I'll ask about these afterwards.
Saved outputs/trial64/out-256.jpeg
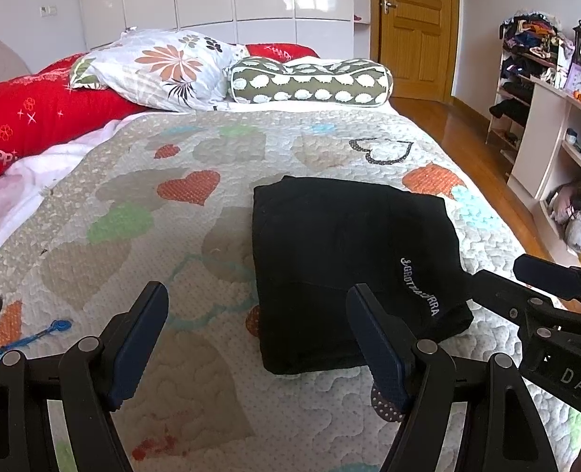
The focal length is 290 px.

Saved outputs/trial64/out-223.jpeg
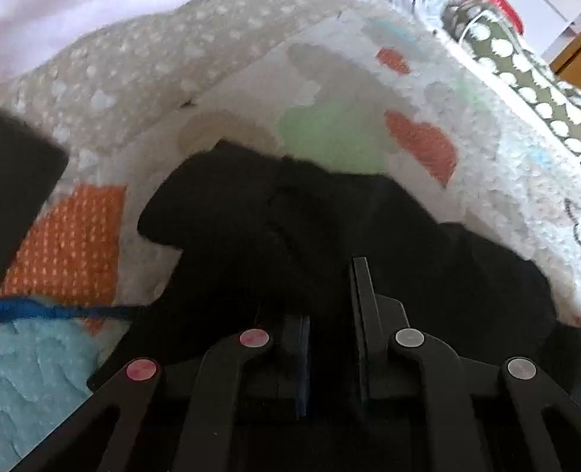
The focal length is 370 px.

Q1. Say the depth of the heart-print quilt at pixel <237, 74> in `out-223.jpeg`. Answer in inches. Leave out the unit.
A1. 10.6

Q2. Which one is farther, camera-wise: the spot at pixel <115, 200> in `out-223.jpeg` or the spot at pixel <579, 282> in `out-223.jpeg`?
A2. spot at pixel <579, 282> in `out-223.jpeg`

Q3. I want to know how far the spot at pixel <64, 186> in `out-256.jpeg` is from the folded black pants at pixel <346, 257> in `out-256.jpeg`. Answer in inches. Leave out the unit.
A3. 18.6

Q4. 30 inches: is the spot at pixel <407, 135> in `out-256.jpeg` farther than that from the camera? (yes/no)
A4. No

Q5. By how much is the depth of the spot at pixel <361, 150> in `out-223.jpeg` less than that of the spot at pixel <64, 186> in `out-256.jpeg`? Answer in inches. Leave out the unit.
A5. 4.1

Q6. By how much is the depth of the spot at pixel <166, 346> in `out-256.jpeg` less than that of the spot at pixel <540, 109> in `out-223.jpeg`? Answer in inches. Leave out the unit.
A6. 13.4

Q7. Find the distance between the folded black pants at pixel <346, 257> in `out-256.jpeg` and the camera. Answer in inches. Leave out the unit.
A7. 9.3

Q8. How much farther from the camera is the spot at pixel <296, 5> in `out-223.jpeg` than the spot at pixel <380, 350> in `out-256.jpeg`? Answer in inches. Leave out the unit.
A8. 11.0

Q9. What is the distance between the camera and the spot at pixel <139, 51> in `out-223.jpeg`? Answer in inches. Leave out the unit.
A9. 9.2

